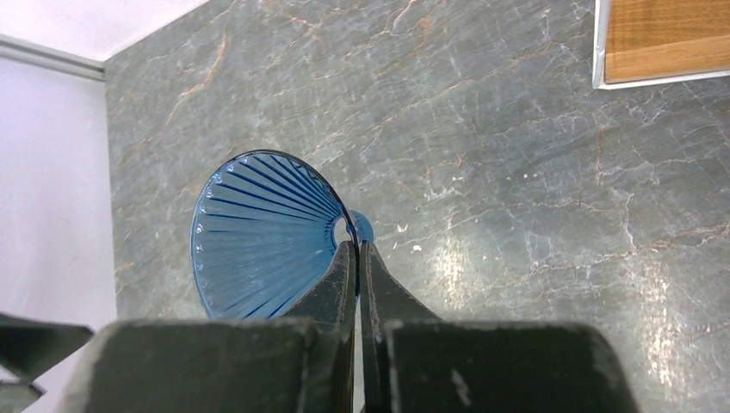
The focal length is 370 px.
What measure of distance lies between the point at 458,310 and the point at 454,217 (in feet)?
0.28

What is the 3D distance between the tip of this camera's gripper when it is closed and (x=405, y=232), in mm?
221

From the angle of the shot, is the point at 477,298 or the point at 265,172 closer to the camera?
the point at 265,172

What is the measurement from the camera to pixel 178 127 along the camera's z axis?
0.56m

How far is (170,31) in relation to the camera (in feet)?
1.86

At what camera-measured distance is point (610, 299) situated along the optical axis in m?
0.28

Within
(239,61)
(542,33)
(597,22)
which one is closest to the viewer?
(597,22)

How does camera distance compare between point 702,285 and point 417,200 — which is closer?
point 702,285

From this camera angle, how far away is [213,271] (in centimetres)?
17.5

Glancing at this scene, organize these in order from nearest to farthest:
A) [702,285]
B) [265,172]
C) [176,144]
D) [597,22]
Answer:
1. [265,172]
2. [702,285]
3. [597,22]
4. [176,144]

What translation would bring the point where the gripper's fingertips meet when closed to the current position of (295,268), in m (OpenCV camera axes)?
(-0.031, 0.012, 0.033)

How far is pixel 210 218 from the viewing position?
173 mm

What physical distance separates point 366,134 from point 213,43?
29.1 centimetres

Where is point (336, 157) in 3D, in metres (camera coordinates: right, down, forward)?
(-0.030, -0.055, 0.408)

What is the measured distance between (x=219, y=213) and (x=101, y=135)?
70.1cm

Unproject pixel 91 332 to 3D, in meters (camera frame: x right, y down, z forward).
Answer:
(-0.233, 0.107, 0.314)

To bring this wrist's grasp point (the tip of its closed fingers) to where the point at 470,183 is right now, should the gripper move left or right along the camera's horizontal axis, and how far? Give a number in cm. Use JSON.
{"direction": "right", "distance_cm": 9.8}

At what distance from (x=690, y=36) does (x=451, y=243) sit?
0.22 meters

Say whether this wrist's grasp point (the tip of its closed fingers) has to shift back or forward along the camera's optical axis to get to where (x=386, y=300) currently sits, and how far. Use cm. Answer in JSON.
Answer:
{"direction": "back", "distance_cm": 6.1}

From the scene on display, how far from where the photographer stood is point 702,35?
23.8cm

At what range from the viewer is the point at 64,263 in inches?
26.13

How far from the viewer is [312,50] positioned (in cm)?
42.3

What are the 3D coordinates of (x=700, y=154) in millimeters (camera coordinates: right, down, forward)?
(229, -36, 249)

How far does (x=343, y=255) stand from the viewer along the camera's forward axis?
127 millimetres

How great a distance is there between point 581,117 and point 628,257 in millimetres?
111

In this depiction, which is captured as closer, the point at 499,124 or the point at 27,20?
the point at 499,124

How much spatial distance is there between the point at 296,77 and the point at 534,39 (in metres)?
0.26
